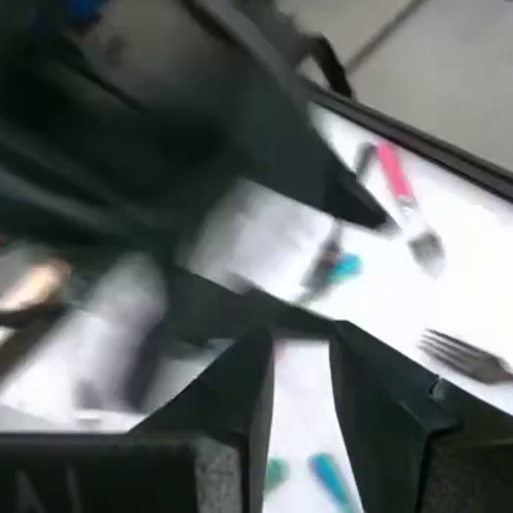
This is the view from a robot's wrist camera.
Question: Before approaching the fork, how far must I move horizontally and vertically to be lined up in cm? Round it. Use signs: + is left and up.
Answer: -17, -16

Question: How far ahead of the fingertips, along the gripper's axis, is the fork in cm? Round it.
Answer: 23

